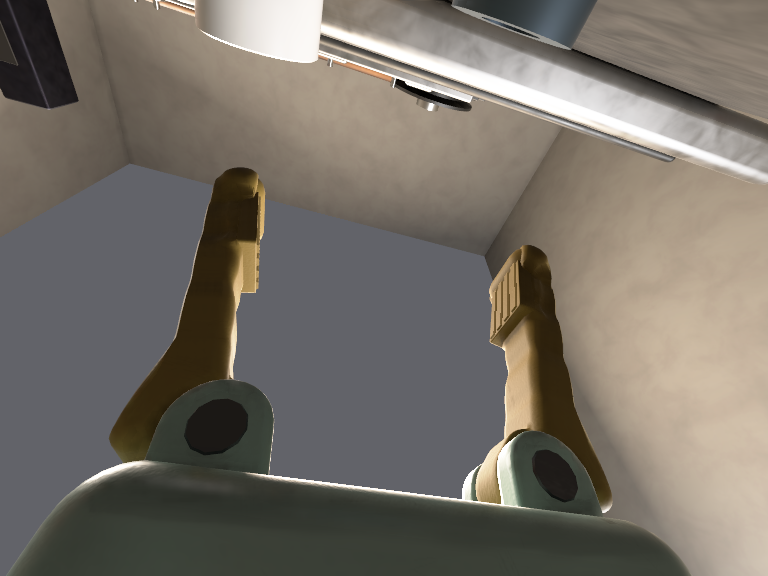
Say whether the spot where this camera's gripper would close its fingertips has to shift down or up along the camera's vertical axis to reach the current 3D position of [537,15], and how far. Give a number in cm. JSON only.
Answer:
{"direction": "up", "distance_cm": 3.6}

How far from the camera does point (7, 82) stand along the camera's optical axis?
5.571ft

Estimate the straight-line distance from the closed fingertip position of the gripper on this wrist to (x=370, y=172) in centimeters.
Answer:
323.1

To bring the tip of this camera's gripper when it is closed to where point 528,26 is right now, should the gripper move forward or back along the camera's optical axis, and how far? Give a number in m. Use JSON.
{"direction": "back", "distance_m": 0.066}

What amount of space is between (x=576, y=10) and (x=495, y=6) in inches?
0.68

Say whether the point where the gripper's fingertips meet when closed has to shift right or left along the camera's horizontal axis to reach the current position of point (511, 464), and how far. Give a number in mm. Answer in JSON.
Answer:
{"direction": "right", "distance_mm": 23}

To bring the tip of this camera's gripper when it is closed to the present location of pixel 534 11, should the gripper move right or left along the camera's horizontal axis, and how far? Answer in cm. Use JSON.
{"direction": "right", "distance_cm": 2.9}

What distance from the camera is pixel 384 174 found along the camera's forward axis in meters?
3.166

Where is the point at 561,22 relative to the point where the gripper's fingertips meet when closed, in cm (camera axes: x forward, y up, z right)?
(-6.6, 3.6, 3.6)

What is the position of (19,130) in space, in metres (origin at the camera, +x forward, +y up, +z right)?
(2.120, 1.055, -2.441)

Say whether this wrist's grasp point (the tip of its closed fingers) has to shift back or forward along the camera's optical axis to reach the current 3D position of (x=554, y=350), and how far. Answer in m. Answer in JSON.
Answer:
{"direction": "back", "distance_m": 0.038}

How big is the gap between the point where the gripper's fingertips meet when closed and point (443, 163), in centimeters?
322.1

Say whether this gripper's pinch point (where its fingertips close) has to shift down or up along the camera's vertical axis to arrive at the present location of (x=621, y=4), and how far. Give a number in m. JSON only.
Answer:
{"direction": "up", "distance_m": 0.124}

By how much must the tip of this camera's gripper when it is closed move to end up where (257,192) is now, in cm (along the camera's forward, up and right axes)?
(-2.3, 1.2, -4.7)

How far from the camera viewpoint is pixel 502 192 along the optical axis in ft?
10.640

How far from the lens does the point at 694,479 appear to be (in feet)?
4.347

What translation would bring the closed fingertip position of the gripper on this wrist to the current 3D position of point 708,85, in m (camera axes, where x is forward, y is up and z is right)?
(0.229, 0.211, 0.369)

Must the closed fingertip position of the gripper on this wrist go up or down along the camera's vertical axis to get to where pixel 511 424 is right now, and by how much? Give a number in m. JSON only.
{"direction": "down", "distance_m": 0.058}
